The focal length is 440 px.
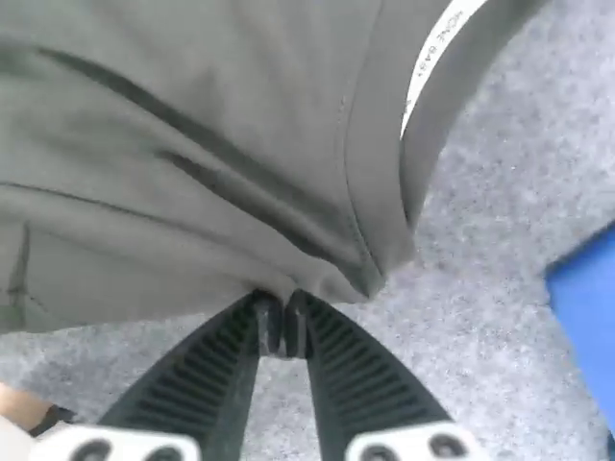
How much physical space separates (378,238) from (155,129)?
84 mm

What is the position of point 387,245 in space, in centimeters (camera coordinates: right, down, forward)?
(3.1, 0.7, 16.1)

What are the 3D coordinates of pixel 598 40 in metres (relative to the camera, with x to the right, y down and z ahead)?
(0.112, -0.071, 0.166)

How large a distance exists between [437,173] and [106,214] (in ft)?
0.39

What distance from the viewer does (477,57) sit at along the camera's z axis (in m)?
0.16

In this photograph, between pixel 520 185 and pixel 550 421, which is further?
pixel 550 421

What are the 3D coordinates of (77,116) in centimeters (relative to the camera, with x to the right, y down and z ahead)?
(-6.7, -3.3, 13.1)

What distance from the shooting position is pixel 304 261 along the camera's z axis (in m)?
0.15

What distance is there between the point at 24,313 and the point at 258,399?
0.10m

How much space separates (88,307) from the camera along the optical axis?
15.5 cm

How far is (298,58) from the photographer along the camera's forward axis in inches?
5.40

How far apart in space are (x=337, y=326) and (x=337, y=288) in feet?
0.16

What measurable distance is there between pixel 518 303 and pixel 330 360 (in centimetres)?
13.2

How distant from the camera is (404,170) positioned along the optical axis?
0.16 m

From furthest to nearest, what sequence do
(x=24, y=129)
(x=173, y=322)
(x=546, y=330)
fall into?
1. (x=546, y=330)
2. (x=173, y=322)
3. (x=24, y=129)

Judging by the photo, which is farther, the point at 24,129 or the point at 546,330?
the point at 546,330

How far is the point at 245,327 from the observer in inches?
4.46

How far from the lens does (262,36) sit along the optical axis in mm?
134

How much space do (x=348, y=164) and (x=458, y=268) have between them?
0.242 feet

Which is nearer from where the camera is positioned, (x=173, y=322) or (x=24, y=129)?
(x=24, y=129)

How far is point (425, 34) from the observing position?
0.14 meters

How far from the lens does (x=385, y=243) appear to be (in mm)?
160

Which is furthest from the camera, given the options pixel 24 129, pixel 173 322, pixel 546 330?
pixel 546 330
